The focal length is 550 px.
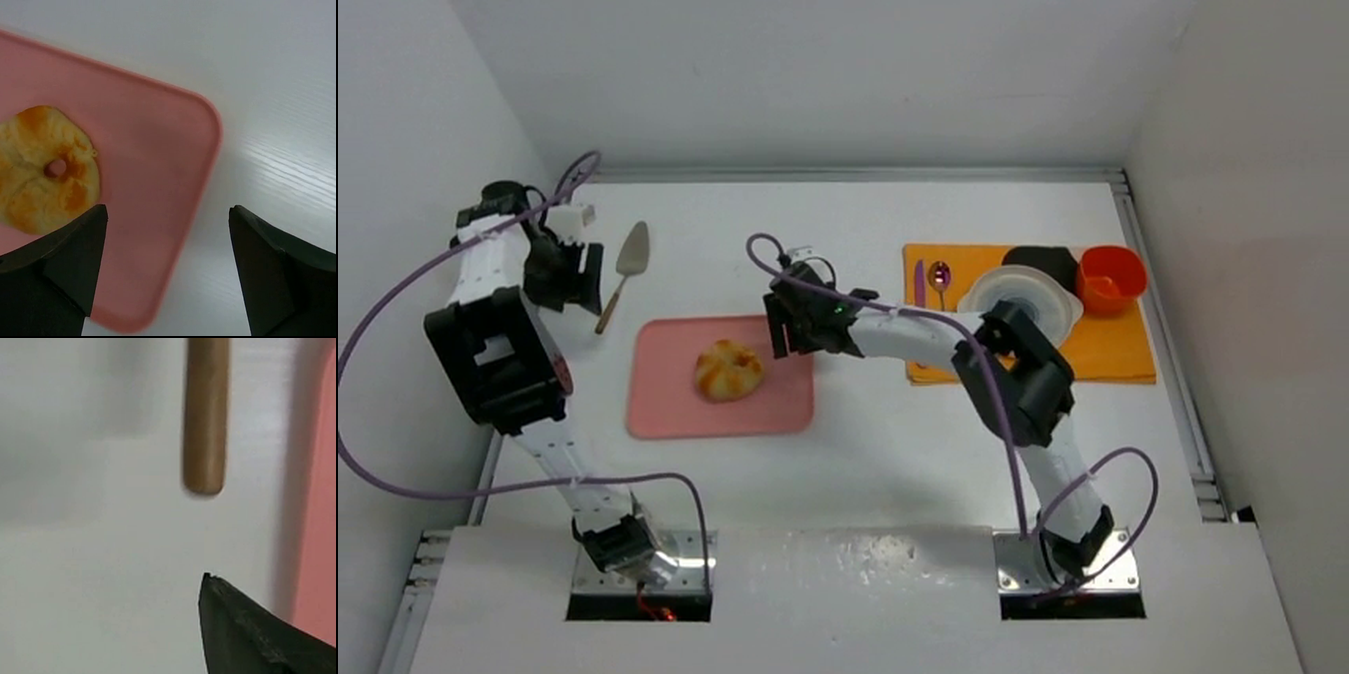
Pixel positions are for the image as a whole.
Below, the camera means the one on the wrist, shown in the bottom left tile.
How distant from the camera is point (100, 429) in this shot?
0.221m

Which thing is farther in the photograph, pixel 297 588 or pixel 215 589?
pixel 297 588

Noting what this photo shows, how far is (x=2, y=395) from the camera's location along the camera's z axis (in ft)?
0.681

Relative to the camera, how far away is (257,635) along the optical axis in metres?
0.103

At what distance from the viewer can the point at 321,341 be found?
8.43 inches

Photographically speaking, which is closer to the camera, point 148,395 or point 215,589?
point 215,589

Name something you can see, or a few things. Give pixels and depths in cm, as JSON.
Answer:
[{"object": "wooden handle", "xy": [207, 341], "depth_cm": 16.3}]

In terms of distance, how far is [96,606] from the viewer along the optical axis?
27.1 cm

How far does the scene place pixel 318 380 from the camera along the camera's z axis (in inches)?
8.75

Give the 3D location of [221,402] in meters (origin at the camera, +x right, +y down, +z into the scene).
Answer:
(0.016, -0.031, 0.166)

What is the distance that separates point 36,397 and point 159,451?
55 mm

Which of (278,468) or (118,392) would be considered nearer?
(118,392)

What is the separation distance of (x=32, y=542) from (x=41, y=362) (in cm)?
8.4

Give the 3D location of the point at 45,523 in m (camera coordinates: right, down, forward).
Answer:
(-0.056, 0.008, 0.241)

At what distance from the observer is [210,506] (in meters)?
0.247

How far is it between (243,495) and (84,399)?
83mm

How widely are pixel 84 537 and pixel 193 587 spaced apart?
62mm

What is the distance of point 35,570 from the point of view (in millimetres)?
254
